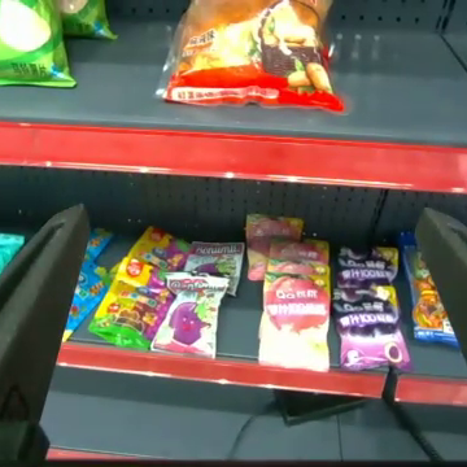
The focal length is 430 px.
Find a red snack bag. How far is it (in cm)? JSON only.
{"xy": [248, 56], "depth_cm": 40.9}
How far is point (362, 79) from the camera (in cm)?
47.2
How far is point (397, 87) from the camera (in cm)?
45.9
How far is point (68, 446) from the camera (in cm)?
94.2
